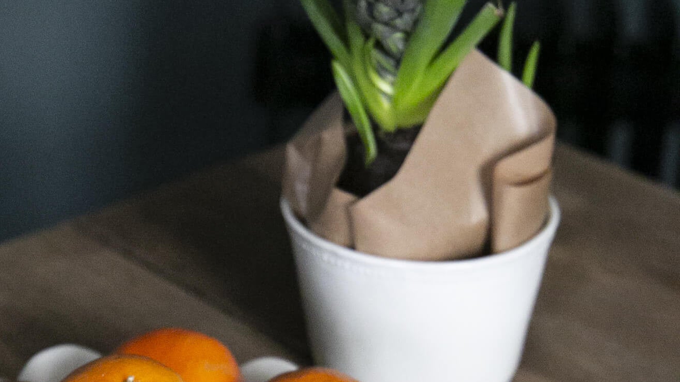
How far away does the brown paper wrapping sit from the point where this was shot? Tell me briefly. About 831 millimeters from the camera.
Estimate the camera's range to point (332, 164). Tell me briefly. That's 868 millimeters.
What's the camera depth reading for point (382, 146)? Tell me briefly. That's 857 millimeters.
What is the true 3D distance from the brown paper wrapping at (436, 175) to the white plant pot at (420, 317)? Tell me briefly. roughly 65 millimeters
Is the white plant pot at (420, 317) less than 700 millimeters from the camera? Nope.
